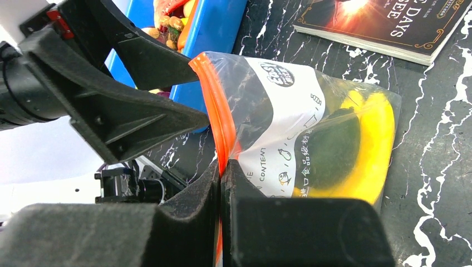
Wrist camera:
At what distance from the camera does the red-orange zipper at (214, 106) appear? Use millimetres. Number only. 123
At what distance from the camera does the yellow banana at (378, 144) appear? Use millimetres. Number only. 244
At what distance from the camera does the point at (138, 85) appear? Use millimetres. Number only. 251
At what distance from the camera does the point at (102, 82) appear? Use millimetres. Number only. 153
At what distance from the camera does the point at (312, 62) appear? Use millimetres. Number only. 391
At what distance from the camera does the point at (302, 126) appear? Use millimetres. Number only. 154
From where the camera stands, is the point at (162, 243) or the point at (163, 60) closer? point at (162, 243)
distance camera the point at (213, 109)
Use millimetres. Number only. 123
